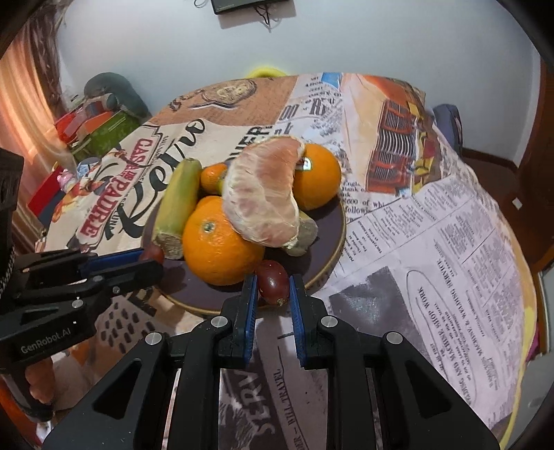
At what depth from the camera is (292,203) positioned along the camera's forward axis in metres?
0.13

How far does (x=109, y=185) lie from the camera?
11.24 inches

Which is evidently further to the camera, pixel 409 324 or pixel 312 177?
pixel 312 177

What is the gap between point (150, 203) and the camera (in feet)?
0.83

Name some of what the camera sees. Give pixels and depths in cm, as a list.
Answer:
- peeled pomelo segment (263, 194): 12.4 cm

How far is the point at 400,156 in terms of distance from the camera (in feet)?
0.74

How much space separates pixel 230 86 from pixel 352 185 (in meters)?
0.43

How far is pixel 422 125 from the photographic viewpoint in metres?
0.27

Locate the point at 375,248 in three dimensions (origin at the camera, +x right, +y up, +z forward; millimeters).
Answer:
(86, -15, 161)

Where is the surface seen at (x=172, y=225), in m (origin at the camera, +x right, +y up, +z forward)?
(-0.080, 0.003, 0.161)

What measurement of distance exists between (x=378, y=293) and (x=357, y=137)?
0.21 m

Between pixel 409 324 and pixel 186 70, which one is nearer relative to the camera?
pixel 409 324

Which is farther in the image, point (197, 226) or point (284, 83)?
point (284, 83)

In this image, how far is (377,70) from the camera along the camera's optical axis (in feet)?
2.74

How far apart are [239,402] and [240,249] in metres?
0.10

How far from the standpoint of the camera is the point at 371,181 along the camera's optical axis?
0.696 ft

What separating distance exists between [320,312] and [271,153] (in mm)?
108

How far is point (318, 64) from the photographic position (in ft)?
2.94
